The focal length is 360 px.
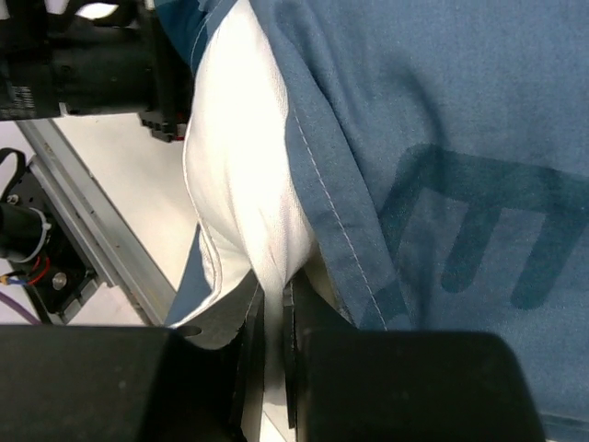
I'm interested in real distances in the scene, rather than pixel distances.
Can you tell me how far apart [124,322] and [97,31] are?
0.880ft

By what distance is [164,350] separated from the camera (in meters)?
0.04

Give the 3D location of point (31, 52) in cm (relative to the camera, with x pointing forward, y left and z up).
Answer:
(19.9, 14.7, 9.7)

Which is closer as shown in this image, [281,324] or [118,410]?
[118,410]

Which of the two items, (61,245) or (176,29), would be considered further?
(61,245)

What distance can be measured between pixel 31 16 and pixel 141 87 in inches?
2.81

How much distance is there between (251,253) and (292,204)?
2.1 cm

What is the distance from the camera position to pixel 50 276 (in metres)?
0.42

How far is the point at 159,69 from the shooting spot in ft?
0.78

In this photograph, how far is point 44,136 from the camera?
492 mm

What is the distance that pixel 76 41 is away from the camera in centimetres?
21.6

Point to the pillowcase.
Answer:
(442,138)

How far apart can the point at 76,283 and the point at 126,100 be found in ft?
0.84

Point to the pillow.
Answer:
[235,166]

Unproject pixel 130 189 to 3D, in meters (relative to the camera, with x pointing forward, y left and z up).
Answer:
(0.410, 0.188, 0.043)

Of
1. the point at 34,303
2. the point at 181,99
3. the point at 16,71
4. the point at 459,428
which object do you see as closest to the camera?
the point at 459,428

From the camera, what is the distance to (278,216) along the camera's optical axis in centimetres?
11.7

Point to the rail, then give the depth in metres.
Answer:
(83, 230), 0.423 metres

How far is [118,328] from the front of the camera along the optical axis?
0.114ft

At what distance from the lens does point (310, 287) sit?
10.9 centimetres
